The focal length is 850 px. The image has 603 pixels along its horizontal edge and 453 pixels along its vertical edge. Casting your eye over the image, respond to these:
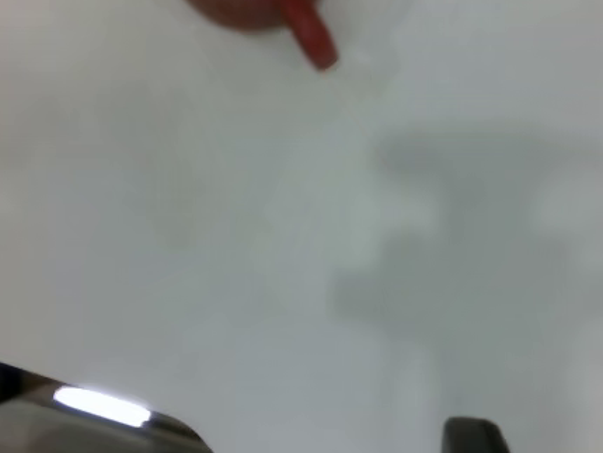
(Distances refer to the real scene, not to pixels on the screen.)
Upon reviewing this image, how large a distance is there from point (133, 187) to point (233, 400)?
0.147 metres

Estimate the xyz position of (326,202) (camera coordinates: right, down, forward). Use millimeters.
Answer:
(15, -15, 525)

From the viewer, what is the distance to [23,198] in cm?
53.9

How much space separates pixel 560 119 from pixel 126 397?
31.7 centimetres

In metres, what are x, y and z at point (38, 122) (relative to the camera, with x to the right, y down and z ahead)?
(-0.163, -0.064, 0.536)

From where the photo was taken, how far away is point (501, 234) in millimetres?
517

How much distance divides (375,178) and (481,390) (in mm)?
146

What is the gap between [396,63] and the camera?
1.697 feet

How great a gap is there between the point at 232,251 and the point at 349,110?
11.4cm

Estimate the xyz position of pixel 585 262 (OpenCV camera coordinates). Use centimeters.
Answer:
(17.2, 2.2, 51.4)

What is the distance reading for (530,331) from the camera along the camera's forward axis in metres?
0.519

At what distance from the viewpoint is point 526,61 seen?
1.677 ft

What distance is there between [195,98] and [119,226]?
0.093 meters

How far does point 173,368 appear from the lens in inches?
21.12

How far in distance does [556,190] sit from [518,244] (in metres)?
0.040

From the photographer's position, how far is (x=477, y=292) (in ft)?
1.706

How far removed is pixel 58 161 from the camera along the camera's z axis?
21.13 inches

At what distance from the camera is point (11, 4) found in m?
0.534
